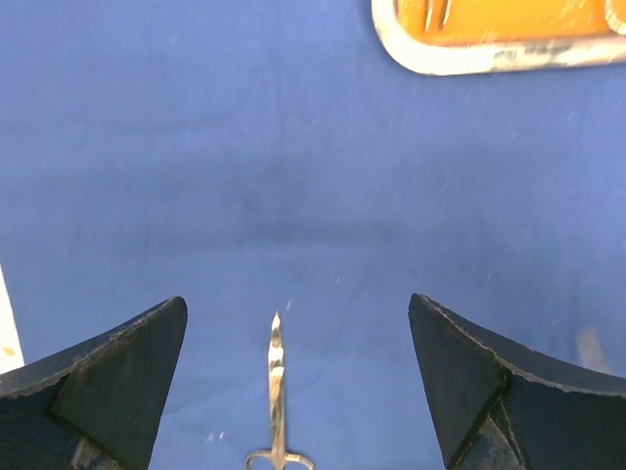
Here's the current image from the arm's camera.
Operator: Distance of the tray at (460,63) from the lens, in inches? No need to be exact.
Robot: 9 in
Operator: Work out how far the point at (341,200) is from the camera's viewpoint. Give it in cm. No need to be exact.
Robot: 24 cm
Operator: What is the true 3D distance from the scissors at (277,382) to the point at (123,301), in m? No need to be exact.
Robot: 0.12 m
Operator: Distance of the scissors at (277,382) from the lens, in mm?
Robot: 269 mm
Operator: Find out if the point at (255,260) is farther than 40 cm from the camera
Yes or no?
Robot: no
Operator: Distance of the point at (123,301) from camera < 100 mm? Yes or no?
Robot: no
